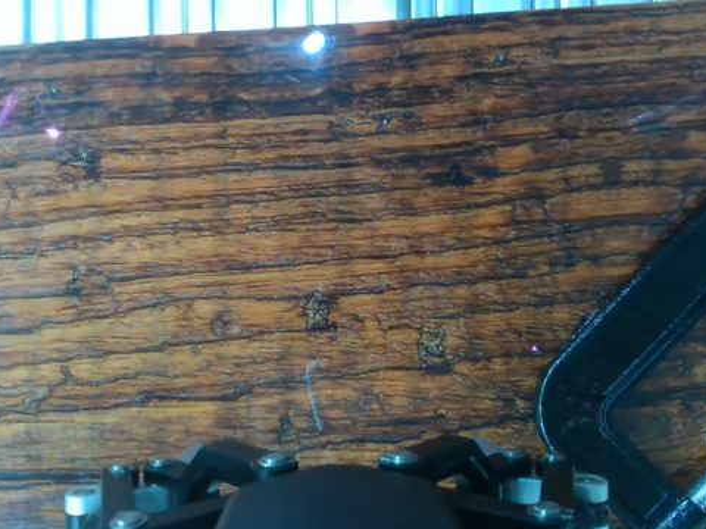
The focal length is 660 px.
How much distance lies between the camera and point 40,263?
420 mm

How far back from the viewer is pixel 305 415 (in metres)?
0.424

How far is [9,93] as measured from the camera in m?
0.419

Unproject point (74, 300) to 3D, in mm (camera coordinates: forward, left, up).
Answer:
(421, 176, -23)

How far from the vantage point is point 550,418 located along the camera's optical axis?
41.5cm

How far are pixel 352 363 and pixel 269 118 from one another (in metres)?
0.165

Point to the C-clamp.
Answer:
(642, 318)

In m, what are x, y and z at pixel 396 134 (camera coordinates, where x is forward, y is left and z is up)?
(0.424, -0.028, 0.083)

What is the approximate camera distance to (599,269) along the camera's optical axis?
42.7 cm

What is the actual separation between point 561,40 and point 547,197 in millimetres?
101

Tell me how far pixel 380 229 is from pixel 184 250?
125 millimetres

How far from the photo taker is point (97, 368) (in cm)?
42.1

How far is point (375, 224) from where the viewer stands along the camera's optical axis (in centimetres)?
42.4

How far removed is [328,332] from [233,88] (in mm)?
167

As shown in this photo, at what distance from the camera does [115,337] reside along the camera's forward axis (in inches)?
16.59
